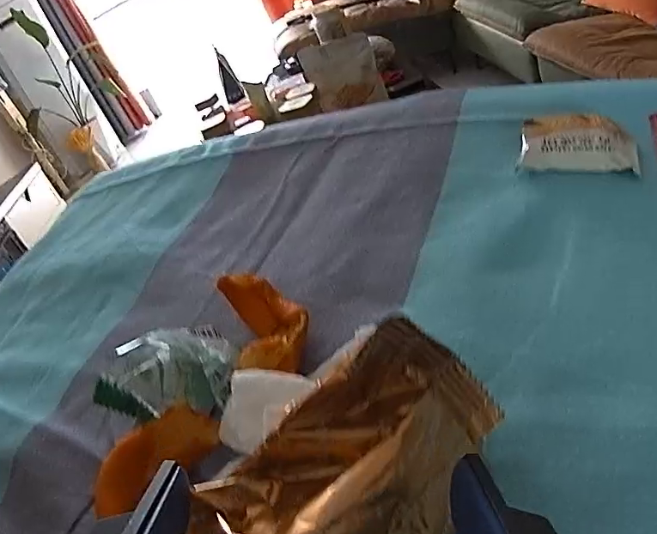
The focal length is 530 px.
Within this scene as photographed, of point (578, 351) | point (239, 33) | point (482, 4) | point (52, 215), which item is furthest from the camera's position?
point (239, 33)

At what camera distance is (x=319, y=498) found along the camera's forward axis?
11.2 cm

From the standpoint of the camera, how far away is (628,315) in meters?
0.17

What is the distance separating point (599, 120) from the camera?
0.24m

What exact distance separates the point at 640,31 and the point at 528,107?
1218 millimetres

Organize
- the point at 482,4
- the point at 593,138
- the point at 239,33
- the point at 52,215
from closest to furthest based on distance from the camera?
the point at 593,138 < the point at 482,4 < the point at 52,215 < the point at 239,33

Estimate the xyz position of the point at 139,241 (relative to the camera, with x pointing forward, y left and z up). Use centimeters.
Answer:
(32.8, 12.2, 1.9)

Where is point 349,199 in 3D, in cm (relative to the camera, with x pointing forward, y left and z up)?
(28.2, -1.1, 3.6)

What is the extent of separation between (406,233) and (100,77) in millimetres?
3485

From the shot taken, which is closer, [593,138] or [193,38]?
[593,138]

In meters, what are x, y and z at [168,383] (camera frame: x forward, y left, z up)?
(0.172, 0.055, -0.039)

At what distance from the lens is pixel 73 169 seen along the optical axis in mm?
2954

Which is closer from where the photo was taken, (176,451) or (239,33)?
(176,451)

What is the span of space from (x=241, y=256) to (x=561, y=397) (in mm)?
176

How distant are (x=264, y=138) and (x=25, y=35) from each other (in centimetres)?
312.8

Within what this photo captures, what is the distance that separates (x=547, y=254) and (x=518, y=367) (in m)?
0.06

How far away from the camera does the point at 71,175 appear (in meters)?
2.94

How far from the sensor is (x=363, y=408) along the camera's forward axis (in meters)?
0.13

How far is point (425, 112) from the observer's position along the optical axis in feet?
1.05

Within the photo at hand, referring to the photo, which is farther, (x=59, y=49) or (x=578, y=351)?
(x=59, y=49)

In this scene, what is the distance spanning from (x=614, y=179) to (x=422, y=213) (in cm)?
9.6

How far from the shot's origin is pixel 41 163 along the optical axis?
2699 millimetres

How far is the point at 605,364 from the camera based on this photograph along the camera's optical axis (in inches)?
6.19
